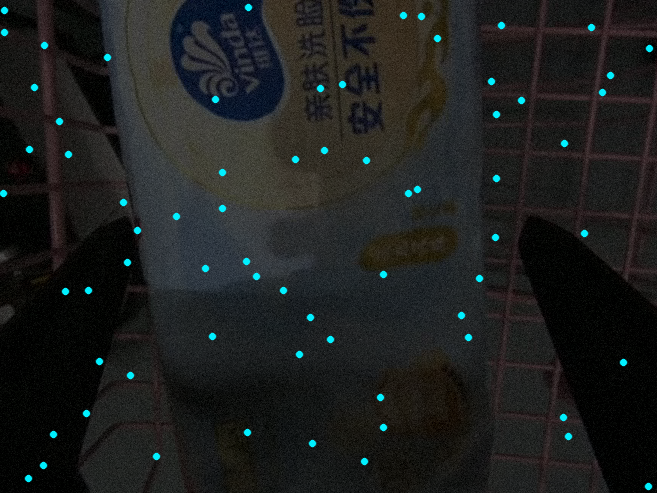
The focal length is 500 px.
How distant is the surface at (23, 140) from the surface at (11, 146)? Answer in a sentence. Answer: The Euclidean distance from the surface at (11, 146) to the surface at (23, 140) measures 0.9 inches.
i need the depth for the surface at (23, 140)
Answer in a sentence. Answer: Looking through the camera, the surface at (23, 140) is about 23.4 inches away.
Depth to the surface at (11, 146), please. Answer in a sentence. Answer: Seen from the camera, the surface at (11, 146) lies at a depth of 23.6 inches.
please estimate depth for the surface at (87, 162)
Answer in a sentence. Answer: Seen from the camera, the surface at (87, 162) lies at a depth of 23.5 inches.
